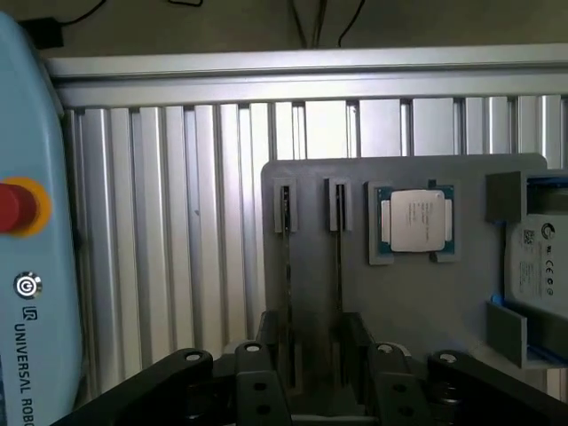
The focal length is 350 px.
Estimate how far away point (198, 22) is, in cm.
105.7
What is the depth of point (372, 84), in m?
0.255
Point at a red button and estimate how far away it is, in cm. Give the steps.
Position in the image: (19, 208)
Edges: (18, 185), (18, 229)
Size in the image = 229 − 185 = 44 px
Actual size ≈ 2.5 cm
Depth = focal length × actual size ÷ size in the image = 350 × 2.5 ÷ 44 = 19.9 cm
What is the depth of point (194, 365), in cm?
9.5
